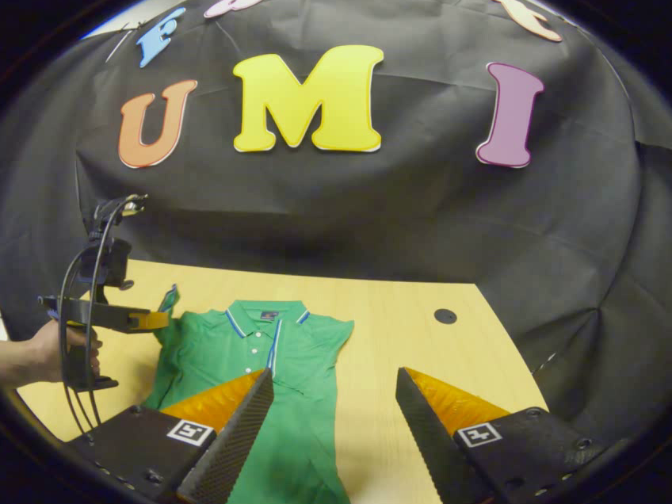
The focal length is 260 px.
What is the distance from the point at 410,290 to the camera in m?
0.584

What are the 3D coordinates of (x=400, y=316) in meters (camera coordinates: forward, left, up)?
(0.498, -0.134, -0.151)

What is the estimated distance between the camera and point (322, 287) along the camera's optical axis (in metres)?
0.590

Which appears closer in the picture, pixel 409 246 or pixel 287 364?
pixel 287 364

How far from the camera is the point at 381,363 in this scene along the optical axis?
386 millimetres

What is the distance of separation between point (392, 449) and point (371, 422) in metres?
0.059

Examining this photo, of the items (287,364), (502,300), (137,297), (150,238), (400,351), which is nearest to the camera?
(287,364)

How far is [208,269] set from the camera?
63.7cm

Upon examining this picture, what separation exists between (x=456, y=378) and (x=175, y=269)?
2.457 ft

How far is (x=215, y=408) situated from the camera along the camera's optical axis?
3.40 inches

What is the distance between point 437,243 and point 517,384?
1.357 feet

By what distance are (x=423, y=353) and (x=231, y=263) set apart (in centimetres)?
56.8

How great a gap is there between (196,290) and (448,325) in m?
0.585

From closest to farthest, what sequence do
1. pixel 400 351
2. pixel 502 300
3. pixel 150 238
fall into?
pixel 400 351 < pixel 502 300 < pixel 150 238

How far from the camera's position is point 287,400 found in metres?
0.307

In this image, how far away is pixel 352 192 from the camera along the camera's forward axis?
553 mm

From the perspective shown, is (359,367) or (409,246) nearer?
(359,367)

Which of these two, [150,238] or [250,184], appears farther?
[150,238]

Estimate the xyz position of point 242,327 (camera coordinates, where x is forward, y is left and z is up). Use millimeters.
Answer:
(435, 177, -160)

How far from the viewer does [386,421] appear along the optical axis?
27.9cm

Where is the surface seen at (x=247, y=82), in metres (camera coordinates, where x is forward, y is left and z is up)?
(0.437, 0.205, 0.450)

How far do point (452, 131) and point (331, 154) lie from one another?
27.3cm

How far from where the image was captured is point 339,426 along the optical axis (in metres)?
0.273
